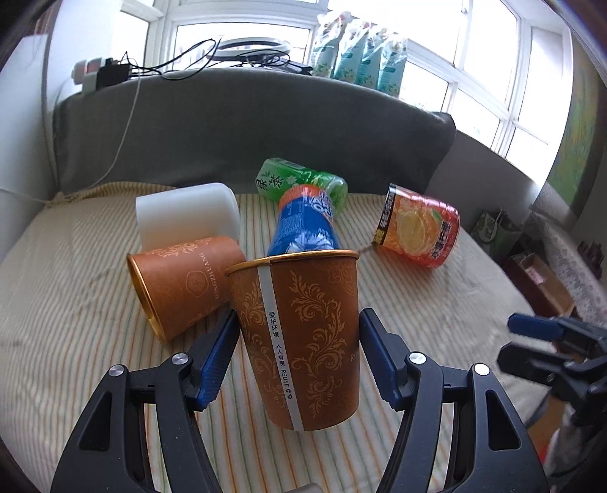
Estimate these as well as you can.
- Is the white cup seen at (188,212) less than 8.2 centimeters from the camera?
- no
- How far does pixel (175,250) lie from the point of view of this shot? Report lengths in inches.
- approx. 5.8 inches
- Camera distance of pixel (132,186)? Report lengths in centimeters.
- approx. 30.9 centimeters
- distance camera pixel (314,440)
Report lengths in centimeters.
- approx. 11.7 centimeters
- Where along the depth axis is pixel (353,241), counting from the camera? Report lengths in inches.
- approx. 11.4 inches
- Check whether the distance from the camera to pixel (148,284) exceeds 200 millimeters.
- no
